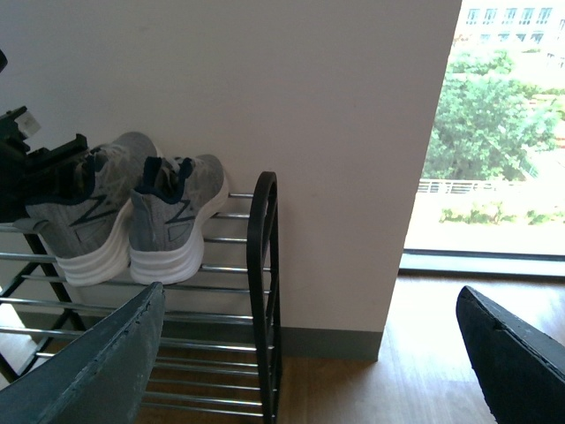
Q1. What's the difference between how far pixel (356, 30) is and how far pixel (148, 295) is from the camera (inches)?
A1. Approx. 14.6 in.

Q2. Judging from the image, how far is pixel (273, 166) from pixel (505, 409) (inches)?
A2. Approx. 19.9 in.

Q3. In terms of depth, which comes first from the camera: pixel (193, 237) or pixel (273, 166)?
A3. Pixel (193, 237).

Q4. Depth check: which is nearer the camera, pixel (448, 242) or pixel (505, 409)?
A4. Pixel (505, 409).

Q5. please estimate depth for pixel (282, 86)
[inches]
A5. Approx. 19.8 in.

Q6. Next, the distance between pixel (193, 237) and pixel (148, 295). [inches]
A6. Approx. 12.8 in.

